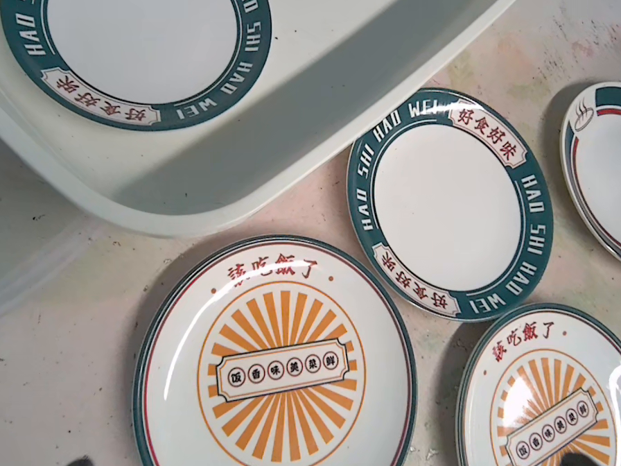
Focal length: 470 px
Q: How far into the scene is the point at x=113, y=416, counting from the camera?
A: The distance between the lens and the point at x=113, y=416 is 292 mm.
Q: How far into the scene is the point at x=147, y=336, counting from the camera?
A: The distance between the lens and the point at x=147, y=336 is 288 mm.
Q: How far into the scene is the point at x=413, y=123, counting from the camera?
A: The distance between the lens and the point at x=413, y=123 is 377 mm.
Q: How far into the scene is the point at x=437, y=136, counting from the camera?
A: The distance between the lens and the point at x=437, y=136 is 382 mm.
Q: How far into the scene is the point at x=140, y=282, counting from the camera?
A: The distance between the lens and the point at x=140, y=282 is 310 mm.
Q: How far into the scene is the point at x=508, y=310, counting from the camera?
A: The distance between the lens and the point at x=508, y=310 is 358 mm.
